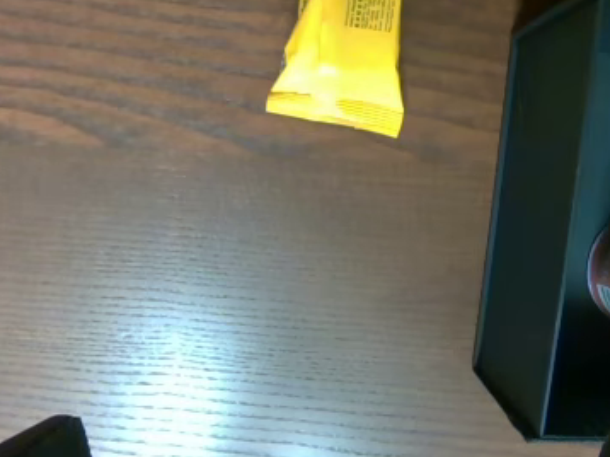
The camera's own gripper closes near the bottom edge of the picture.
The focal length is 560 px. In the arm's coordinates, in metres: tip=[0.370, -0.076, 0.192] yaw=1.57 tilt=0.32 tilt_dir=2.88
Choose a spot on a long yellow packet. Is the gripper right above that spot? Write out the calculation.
Long yellow packet: at (338, 86)
Where the gripper would land: (306, 260)
Error right in the image: about 0.014 m
Error up in the image: about 0.087 m
Image right, in the arm's axes = (cos(yaw), sin(yaw)) = (cos(1.57), sin(1.57)) = (0.001, 1.000)
Image up, in the arm's axes = (-sin(yaw), cos(yaw)) = (-1.000, 0.001)
Move = error right * image right + error up * image up = 0.014 * (0.001, 1.000) + 0.087 * (-1.000, 0.001) = (-0.087, 0.014) m
Goal = tip + move = (0.370, -0.076) + (-0.087, 0.014) = (0.283, -0.062) m
Length of the move = sqrt((-0.087)^2 + 0.014^2) = 0.088 m
Lined up (within 0.02 m)? 0.088 >= 0.02, so no
